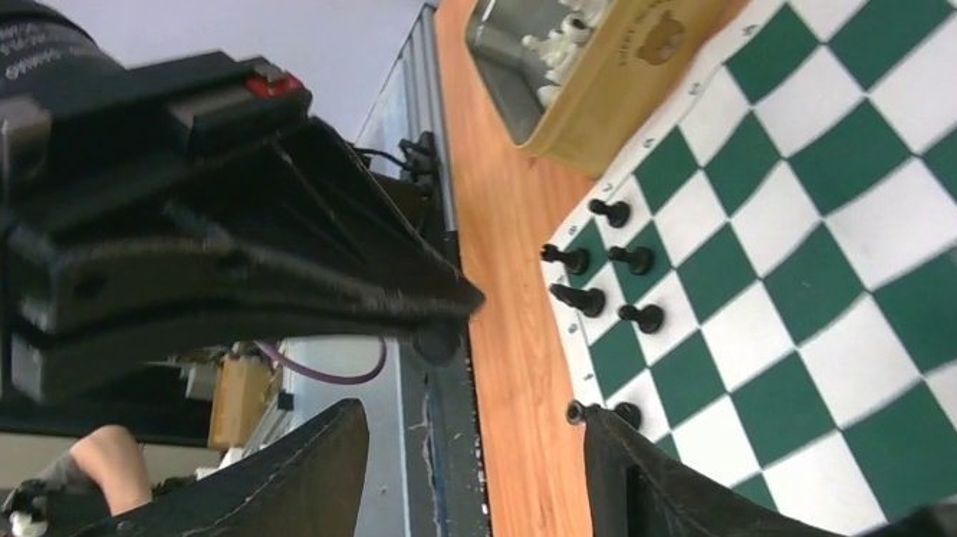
**Question:** how far is the black pawn at x=645, y=316 in front of gripper along the direction its pointing
Round it.
**Answer:** 13 centimeters

**Question:** Left or right of the claw is the black pawn at x=645, y=316?
**Answer:** right

